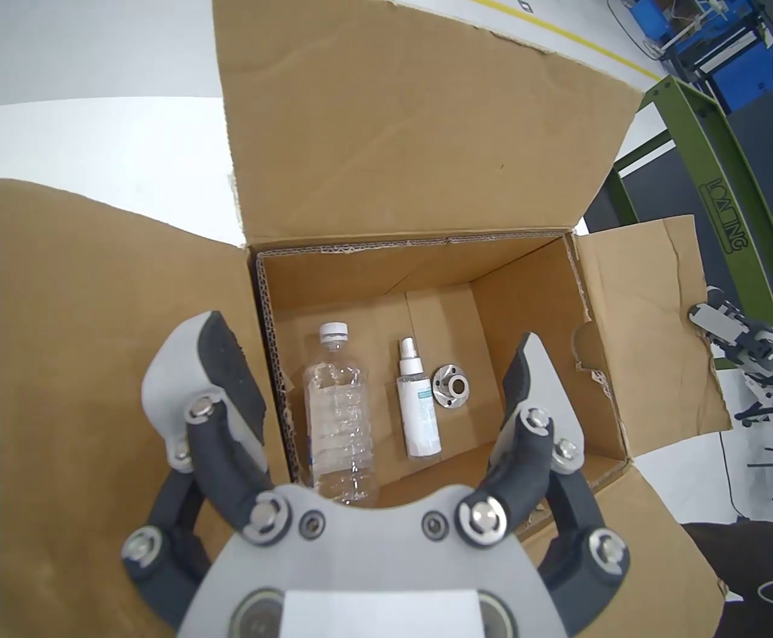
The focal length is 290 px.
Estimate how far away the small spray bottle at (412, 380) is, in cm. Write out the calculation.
Real span ≈ 13.2 cm
Edges: (406, 338), (425, 457)
Span in pixels = √((425 - 406)² + (457 - 338)²) = 121 px
Distance = focal length · real span / span in pixels = 290 · 13.2 / 121 = 31.6 cm
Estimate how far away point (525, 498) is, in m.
0.063
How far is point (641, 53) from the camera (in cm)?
261.2
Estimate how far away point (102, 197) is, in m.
0.287
